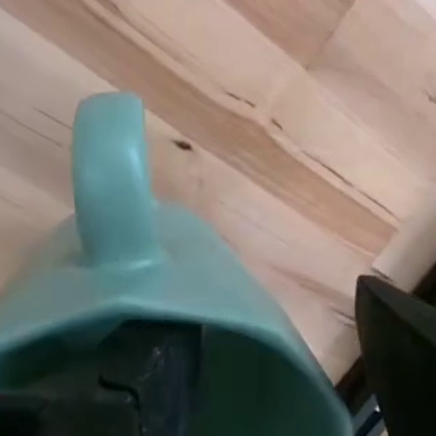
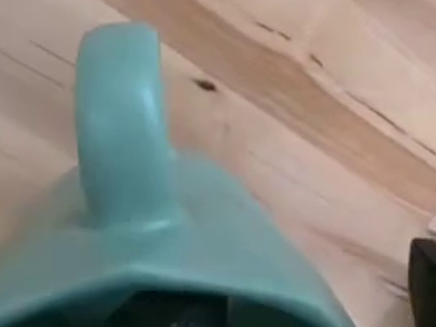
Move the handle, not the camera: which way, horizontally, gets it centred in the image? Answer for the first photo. right
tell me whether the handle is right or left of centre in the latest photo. left
